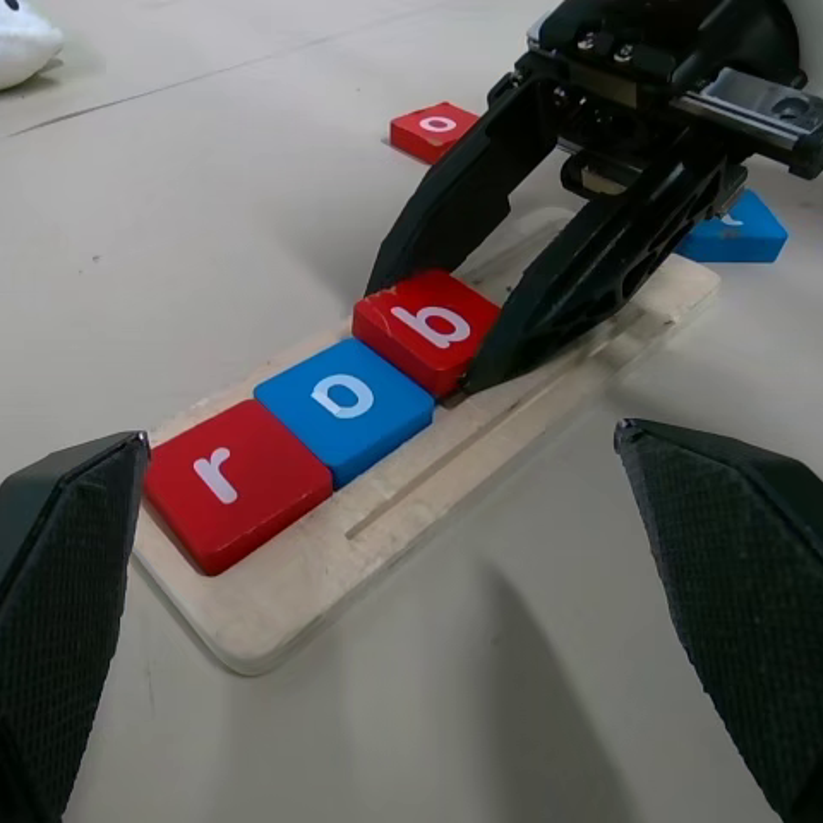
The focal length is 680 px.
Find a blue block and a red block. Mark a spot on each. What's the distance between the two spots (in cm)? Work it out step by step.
Blue block: pixel (343, 402), depth ≈ 15.4 cm
Red block: pixel (232, 480), depth ≈ 13.9 cm
Difference across the image ≈ 2.8 cm
Depth difference = 15.4 - 13.9 = 1.5 cm
Distance = sqrt(difference across the image^2 + depth difference^2) = sqrt(2.8^2 + 1.5^2) = 3.2 cm
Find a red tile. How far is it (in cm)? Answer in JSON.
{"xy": [426, 132], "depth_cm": 25.2}
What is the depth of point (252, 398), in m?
0.163
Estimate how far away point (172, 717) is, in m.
0.113
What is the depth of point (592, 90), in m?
0.165
